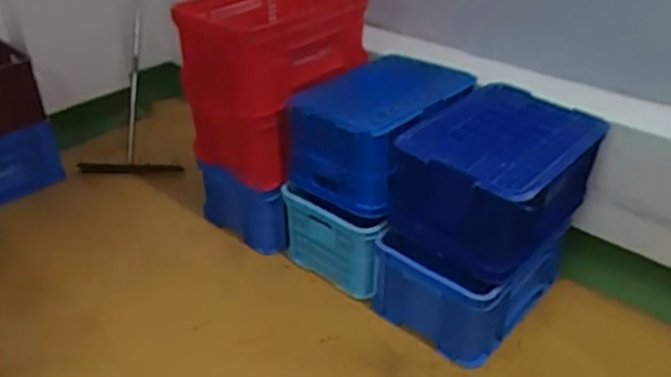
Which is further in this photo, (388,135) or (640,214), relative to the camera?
(640,214)

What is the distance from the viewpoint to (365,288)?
1.840 metres

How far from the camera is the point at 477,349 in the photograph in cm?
164.2

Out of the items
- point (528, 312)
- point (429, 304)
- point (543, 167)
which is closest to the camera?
point (543, 167)

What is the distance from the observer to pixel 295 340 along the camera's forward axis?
70.16 inches

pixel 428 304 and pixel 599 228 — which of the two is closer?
pixel 428 304

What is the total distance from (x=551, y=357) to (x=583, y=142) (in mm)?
580

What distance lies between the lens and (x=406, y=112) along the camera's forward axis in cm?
166.7

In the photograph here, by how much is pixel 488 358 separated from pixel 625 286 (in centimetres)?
56.0

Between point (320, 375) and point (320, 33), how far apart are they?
1025 mm

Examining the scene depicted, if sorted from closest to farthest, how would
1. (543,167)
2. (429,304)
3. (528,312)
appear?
(543,167) → (429,304) → (528,312)

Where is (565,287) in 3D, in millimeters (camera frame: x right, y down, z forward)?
(684, 293, 1820)

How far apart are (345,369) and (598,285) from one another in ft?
2.899

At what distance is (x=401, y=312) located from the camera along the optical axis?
1.726 metres

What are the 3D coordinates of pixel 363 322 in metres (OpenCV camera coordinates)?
(0.082, 0.396, 1.807)

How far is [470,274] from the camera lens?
1.501 m

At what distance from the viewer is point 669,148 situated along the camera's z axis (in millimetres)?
1609

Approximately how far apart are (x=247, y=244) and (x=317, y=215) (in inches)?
15.80

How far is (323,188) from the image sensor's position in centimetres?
179.0

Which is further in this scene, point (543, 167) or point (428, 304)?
point (428, 304)

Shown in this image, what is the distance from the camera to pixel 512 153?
4.993ft

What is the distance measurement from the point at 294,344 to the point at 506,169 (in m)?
0.781

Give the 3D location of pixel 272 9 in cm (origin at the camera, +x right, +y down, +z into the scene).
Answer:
(-20.1, -57.2, 196.1)
